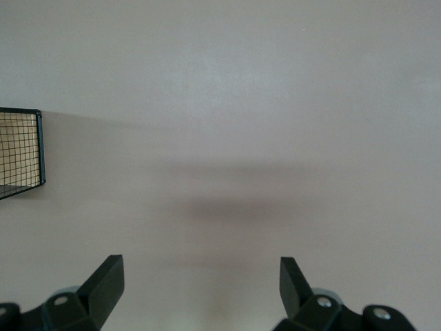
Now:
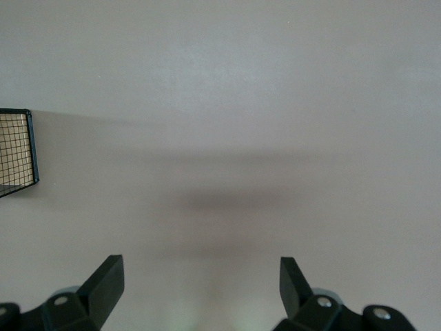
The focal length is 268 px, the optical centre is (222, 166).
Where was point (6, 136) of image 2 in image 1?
[15, 135]
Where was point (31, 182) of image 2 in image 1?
[37, 183]
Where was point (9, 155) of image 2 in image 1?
[17, 155]
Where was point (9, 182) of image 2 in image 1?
[16, 182]
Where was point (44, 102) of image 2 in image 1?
[55, 103]
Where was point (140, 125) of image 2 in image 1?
[150, 129]
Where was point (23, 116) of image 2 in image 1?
[33, 116]
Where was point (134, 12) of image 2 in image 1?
[148, 15]
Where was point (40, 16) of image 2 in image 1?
[55, 17]
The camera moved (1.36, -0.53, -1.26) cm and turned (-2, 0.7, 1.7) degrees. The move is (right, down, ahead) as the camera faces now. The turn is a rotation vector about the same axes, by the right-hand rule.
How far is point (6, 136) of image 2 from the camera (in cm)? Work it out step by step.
Same point in image 1: (15, 135)
Lens distortion: small
With the camera's turn undone = (15, 135) rotated by (2, -0.7, -1.7) degrees = (8, 131)
Parallax in y = 131 - 136 = -5 px, too small to triangulate
Depth ≈ 53.5 cm
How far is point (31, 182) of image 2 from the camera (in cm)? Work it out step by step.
Same point in image 1: (37, 183)
Lens distortion: small
With the camera's turn undone = (37, 183) rotated by (2, -0.7, -1.7) degrees = (33, 179)
Parallax in y = 179 - 182 = -3 px, too small to triangulate
Depth ≈ 57.4 cm
